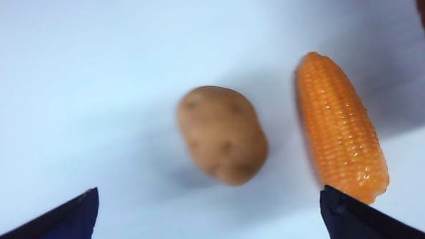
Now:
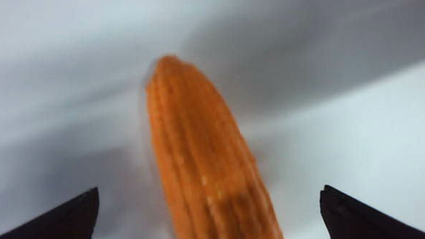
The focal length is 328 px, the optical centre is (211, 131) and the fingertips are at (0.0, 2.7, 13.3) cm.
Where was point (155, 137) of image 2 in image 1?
[303, 95]
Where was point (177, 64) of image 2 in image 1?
[318, 55]
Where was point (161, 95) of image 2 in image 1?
[310, 70]
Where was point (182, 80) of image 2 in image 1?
[323, 62]
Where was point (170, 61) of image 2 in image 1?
[314, 54]
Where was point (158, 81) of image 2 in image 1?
[309, 63]
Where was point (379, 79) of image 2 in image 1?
out of view
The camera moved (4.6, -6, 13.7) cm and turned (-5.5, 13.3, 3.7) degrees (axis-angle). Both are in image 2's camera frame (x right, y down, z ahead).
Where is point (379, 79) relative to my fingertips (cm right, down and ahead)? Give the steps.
Same point in image 1: out of view, so can't triangulate
Depth ≈ 21.8 cm
Right of the camera = (x − centre x) × depth / focal length = (379 − 211) × 21.8 / 328 = 11.2 cm
Down from the camera = (y − centre y) × depth / focal length = (79 − 131) × 21.8 / 328 = -3.5 cm
From the fingertips = (right, down, depth) − fingertips = (11.2, -3.5, 21.8) − (0.0, 2.7, 13.3) = (11.2, -6.2, 8.5) cm
Is that point where the fingertips would close? no
